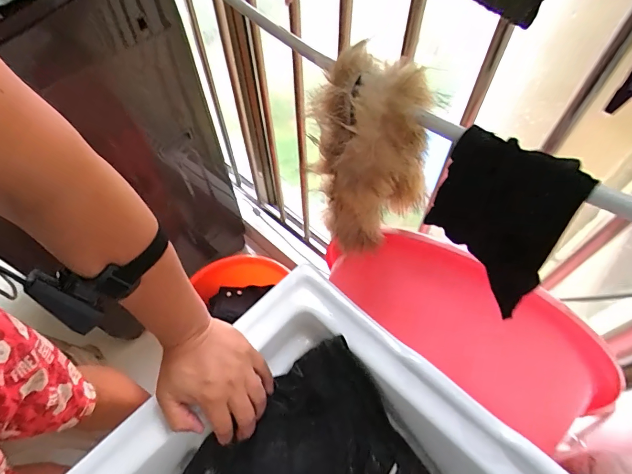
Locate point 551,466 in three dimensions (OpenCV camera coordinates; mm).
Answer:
(236, 230, 378)

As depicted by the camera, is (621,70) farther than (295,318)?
No

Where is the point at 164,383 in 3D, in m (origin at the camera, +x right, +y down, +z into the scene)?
(-0.164, 0.158, 0.405)

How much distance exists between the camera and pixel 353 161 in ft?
1.495

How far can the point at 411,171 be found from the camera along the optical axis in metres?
0.468

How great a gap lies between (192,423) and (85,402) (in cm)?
38.9

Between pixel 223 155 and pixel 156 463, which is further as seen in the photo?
pixel 223 155

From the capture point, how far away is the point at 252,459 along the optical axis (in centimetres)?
44.5

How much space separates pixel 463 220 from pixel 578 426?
0.610 meters

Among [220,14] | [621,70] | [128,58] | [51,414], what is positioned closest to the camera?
[621,70]

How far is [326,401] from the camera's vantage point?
46.7 cm

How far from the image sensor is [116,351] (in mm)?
1227

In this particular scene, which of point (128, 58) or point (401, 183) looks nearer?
point (401, 183)

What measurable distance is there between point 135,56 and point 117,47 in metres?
0.057

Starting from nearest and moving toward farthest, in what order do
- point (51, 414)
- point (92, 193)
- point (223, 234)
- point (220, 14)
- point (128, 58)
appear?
point (92, 193) → point (51, 414) → point (220, 14) → point (128, 58) → point (223, 234)

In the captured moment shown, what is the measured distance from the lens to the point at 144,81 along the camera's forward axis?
116.7 cm

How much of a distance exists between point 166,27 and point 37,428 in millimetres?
864

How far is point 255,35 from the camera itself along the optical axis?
0.737m

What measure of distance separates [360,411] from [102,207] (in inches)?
14.64

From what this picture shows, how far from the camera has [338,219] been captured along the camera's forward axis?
559 millimetres

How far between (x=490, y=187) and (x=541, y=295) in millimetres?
197

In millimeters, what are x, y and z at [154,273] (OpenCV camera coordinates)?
(-155, 35, 360)

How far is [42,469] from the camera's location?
2.592 ft
